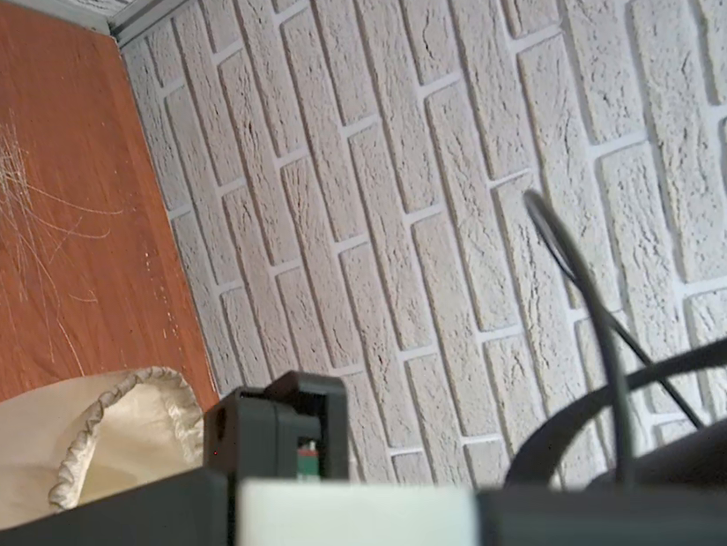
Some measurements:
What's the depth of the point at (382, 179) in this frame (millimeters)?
The camera sees the point at (382, 179) at a depth of 759 mm.
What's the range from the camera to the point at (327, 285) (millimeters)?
The point at (327, 285) appears at a camera distance of 788 mm.
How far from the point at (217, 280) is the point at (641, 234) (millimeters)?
As the crow flies, the point at (641, 234) to the point at (217, 280) is 487 mm.
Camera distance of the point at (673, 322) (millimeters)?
By my estimate, the point at (673, 322) is 689 mm from the camera.
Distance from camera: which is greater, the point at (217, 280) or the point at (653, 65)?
Of the two, the point at (217, 280) and the point at (653, 65), the farther is the point at (217, 280).
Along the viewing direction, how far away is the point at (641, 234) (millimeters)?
The point at (641, 234) appears at a camera distance of 693 mm.
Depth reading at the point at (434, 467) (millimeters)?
In this image, the depth of the point at (434, 467) is roughly 765 mm.
